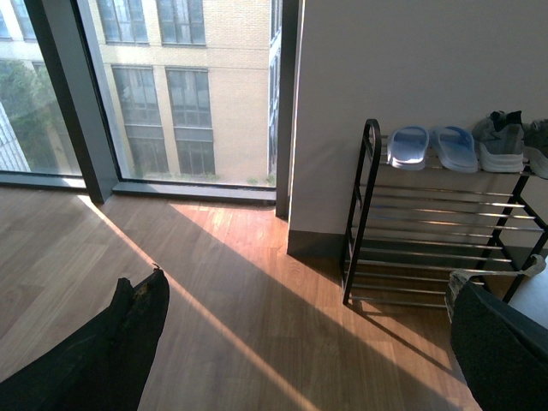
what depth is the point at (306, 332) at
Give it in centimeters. 93.3cm
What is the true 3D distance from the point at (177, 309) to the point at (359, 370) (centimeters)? 53.0cm
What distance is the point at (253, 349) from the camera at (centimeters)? 89.4cm
